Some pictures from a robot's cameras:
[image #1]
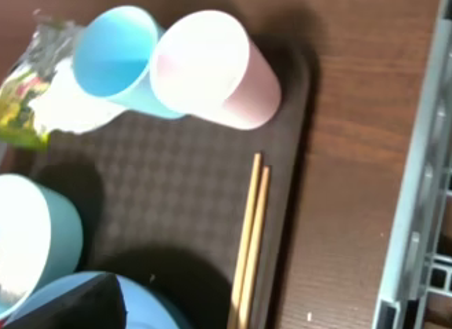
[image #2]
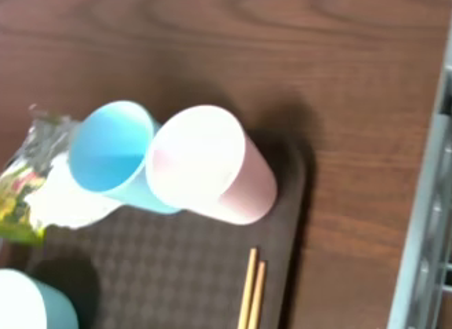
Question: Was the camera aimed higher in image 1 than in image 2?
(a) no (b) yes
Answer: a

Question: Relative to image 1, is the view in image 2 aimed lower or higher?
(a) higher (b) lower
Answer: a

